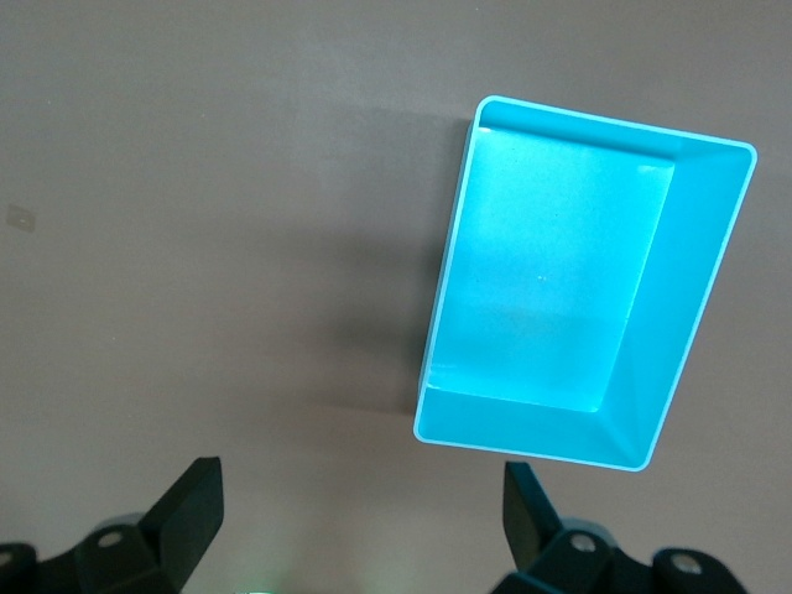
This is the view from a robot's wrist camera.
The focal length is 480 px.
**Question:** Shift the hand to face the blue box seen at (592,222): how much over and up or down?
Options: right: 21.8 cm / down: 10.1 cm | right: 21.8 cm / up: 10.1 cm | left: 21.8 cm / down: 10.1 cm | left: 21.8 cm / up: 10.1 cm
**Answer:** right: 21.8 cm / up: 10.1 cm

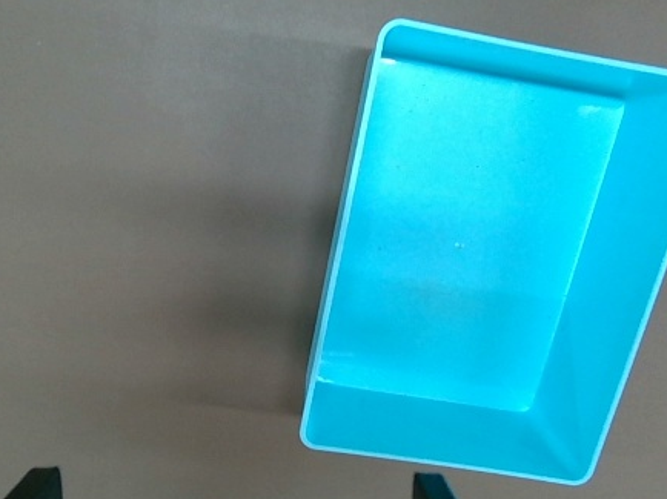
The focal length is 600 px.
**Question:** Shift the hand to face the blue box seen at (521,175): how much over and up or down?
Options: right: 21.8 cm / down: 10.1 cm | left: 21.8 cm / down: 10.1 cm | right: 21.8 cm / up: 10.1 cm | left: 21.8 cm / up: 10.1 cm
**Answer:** right: 21.8 cm / up: 10.1 cm

